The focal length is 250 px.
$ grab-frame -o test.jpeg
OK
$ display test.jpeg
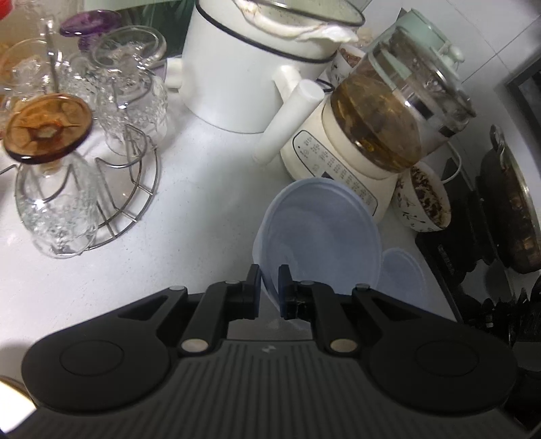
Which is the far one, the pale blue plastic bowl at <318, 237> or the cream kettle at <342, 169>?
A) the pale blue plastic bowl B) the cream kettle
B)
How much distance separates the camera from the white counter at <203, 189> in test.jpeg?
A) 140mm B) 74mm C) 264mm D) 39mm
C)
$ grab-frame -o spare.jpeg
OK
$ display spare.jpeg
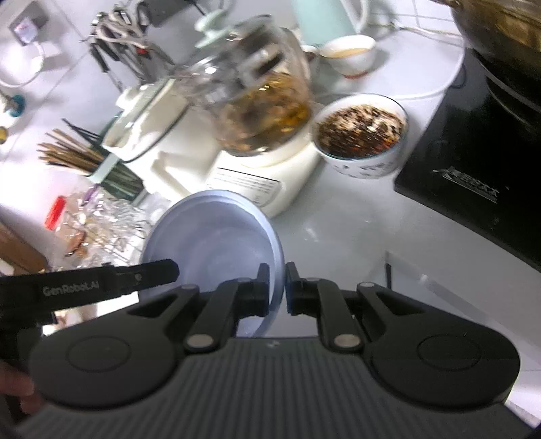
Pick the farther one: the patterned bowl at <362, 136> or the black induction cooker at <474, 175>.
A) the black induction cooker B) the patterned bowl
B)
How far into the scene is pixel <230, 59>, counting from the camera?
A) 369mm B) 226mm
B)
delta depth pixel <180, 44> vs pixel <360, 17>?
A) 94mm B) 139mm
A)
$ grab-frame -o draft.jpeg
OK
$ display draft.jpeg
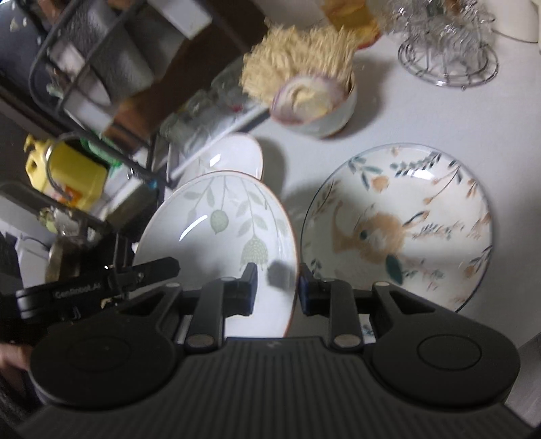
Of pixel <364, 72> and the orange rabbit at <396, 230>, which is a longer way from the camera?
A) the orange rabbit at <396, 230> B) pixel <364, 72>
B)
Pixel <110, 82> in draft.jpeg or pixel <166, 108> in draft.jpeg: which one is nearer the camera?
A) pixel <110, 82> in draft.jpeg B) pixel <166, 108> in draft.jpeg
A)
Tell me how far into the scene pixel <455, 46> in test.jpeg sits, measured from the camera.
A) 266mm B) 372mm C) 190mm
C)
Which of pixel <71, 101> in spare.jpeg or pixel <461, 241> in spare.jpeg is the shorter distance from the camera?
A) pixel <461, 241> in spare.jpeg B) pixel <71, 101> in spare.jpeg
A)
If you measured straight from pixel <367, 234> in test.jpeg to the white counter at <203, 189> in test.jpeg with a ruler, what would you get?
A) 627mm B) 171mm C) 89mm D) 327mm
B)
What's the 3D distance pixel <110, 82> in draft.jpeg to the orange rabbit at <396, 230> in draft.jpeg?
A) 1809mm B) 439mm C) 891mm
B)
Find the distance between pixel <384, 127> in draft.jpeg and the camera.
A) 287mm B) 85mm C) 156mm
A)
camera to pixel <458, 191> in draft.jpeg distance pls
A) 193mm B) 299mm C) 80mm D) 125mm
A)
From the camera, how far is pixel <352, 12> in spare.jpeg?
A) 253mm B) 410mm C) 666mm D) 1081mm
B)
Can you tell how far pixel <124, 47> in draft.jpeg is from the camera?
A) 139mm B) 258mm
B)
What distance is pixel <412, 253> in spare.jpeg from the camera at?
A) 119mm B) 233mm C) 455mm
B)
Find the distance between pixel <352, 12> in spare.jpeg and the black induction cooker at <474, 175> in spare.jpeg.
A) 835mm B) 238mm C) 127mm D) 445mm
D)
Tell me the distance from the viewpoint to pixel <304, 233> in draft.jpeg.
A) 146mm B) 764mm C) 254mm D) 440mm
C)
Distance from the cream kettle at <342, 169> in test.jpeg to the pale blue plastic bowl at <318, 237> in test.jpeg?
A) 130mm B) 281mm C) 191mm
A)
